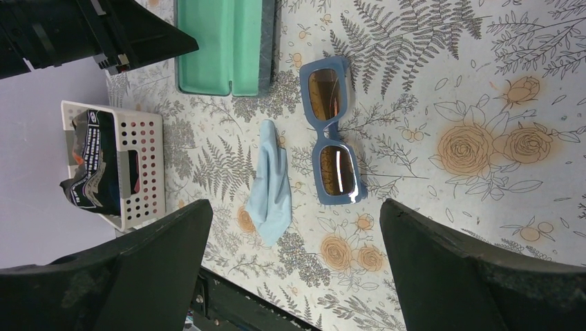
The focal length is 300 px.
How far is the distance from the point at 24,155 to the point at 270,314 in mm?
602

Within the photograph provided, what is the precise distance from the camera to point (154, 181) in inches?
21.28

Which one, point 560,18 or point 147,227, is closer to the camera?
point 147,227

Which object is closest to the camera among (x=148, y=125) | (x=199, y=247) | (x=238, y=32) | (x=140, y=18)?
(x=199, y=247)

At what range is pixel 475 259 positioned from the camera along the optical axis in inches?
2.86

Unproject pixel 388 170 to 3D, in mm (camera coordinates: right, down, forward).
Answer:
(88, 2, 284)

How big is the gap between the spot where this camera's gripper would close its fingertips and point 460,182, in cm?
16.8

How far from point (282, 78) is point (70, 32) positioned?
0.204 metres

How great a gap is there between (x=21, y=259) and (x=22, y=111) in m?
0.311

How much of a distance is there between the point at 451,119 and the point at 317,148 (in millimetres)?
121

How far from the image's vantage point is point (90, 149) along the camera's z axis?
0.553m

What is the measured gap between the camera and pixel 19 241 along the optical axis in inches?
24.28

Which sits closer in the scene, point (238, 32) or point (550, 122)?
point (550, 122)

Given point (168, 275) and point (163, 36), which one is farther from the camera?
point (163, 36)

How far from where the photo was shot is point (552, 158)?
20.7 cm

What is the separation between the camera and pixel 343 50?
0.296 metres

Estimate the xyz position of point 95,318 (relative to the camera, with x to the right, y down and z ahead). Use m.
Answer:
(-0.044, 0.033, 0.065)

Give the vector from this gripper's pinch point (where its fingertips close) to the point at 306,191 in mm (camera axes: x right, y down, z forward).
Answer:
(13, 8, 202)

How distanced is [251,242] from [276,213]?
84mm

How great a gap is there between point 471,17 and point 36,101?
0.774m

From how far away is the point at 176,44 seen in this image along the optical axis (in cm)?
33.0

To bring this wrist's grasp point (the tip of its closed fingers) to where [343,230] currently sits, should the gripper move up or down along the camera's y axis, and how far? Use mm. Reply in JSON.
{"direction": "down", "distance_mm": 49}

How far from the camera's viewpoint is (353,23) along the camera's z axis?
0.936ft

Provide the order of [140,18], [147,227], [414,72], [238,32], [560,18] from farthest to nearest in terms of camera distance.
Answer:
[238,32] → [140,18] → [414,72] → [560,18] → [147,227]

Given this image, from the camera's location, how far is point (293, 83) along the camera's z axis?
1.118ft

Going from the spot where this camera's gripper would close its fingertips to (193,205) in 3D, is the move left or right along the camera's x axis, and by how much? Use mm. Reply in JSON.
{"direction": "left", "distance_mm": 44}

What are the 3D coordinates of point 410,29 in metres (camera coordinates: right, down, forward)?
(0.098, -0.119, 0.254)
